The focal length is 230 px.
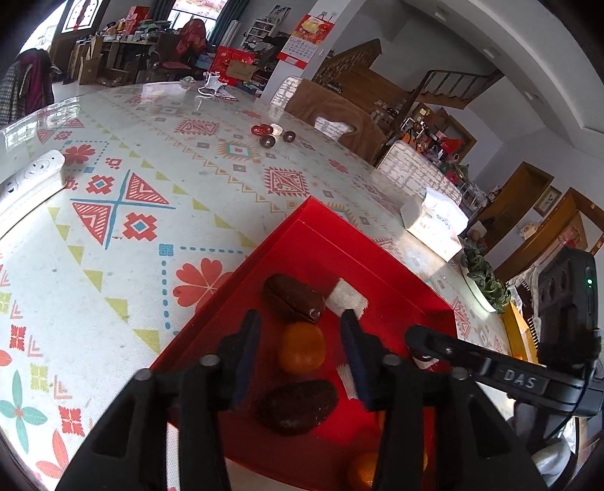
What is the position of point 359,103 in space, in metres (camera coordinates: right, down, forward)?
(0.940, -2.448, 3.101)

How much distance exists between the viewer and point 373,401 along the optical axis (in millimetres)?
61

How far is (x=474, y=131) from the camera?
10.680 feet

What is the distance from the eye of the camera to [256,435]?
0.342 ft

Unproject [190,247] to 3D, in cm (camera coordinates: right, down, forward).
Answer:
(-9.1, -0.6, 17.5)

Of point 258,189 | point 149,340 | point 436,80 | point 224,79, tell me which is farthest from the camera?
point 436,80

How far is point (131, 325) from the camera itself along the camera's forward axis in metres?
0.113

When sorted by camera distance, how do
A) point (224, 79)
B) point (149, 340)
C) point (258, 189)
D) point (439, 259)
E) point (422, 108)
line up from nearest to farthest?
point (149, 340)
point (258, 189)
point (439, 259)
point (224, 79)
point (422, 108)

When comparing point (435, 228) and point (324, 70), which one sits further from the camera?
point (324, 70)

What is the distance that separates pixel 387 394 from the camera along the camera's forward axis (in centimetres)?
6.1

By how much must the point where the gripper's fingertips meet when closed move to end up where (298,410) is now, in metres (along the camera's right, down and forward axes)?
(-0.001, 0.049, -0.025)

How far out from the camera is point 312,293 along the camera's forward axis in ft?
0.539

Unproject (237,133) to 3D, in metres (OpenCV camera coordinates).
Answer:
(-0.114, -0.216, 0.365)

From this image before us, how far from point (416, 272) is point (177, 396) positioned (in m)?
0.361

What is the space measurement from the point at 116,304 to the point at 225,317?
0.259 ft

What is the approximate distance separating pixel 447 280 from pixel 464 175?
4671mm

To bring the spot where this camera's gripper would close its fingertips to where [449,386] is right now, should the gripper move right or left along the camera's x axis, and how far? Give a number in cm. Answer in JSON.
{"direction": "right", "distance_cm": 5.1}

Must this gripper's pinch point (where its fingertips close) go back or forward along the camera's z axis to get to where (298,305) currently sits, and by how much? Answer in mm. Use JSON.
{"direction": "forward", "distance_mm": 27}

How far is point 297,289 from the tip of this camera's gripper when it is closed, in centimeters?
3.5

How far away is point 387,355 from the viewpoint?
77 mm

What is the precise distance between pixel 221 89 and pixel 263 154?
17.28 inches

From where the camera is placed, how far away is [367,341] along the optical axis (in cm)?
8.8

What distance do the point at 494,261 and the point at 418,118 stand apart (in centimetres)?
213.1

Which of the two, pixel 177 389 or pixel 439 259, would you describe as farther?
pixel 439 259

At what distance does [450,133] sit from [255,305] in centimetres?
521.6

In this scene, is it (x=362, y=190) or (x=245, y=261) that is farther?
(x=362, y=190)

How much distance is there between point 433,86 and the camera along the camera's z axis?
320.1cm
